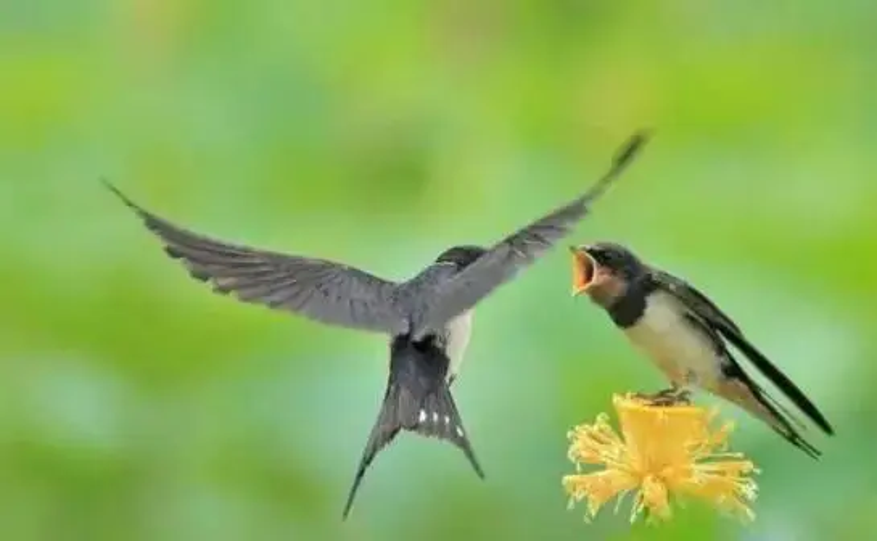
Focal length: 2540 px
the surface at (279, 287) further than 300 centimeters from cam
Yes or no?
No
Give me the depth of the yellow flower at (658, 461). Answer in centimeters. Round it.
130
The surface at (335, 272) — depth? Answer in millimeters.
1407
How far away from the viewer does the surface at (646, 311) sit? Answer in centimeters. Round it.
144
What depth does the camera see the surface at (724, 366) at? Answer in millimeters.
1460
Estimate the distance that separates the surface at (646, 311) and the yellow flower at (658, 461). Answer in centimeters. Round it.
15
